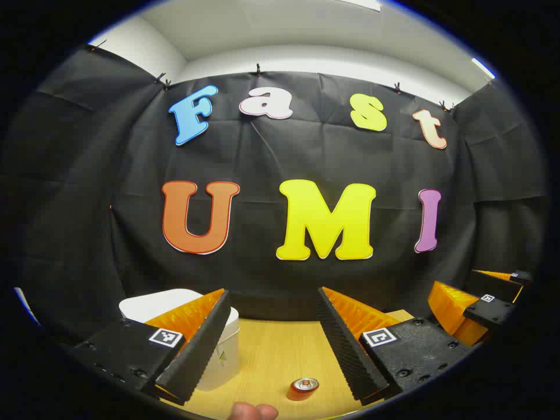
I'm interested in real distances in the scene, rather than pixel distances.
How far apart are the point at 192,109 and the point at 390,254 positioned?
1.115 metres

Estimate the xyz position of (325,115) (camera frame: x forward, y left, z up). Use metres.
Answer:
(0.701, -0.197, 0.471)

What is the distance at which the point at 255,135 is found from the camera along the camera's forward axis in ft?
2.224

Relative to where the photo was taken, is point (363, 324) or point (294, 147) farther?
point (294, 147)

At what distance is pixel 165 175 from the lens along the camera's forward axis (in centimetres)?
65.6

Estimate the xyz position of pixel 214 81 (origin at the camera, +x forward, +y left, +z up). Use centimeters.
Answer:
(74.4, 35.5, 80.0)

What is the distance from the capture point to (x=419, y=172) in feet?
1.975

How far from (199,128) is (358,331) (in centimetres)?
88.8

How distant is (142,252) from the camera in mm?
589

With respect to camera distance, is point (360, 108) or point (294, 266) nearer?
point (294, 266)

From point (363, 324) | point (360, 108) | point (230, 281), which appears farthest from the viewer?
point (360, 108)

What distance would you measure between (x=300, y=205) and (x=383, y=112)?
67.3 centimetres

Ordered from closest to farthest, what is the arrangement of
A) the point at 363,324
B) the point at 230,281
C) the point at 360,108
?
1. the point at 363,324
2. the point at 230,281
3. the point at 360,108

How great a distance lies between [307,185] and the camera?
620mm

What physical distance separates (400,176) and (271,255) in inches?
23.45

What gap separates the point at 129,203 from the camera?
23.68 inches

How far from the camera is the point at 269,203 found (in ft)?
2.024

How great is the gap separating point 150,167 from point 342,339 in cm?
88.3

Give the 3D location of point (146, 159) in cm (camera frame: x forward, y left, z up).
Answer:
(65.1, 59.9, 26.2)

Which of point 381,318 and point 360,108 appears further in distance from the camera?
point 360,108

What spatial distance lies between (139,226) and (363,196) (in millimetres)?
876

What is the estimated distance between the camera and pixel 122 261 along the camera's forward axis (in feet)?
1.897

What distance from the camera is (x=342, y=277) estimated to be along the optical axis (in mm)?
586
